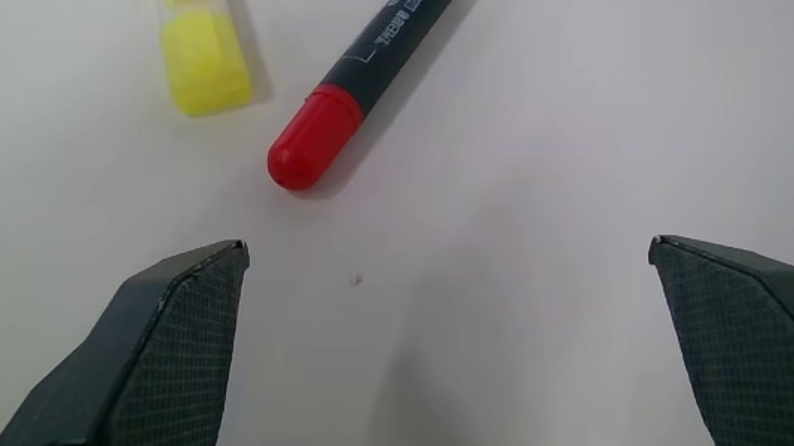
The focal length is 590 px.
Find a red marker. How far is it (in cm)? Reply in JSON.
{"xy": [333, 112], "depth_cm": 17.4}
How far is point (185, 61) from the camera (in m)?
0.190
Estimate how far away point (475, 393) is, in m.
0.135
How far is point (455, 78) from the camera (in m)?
0.202
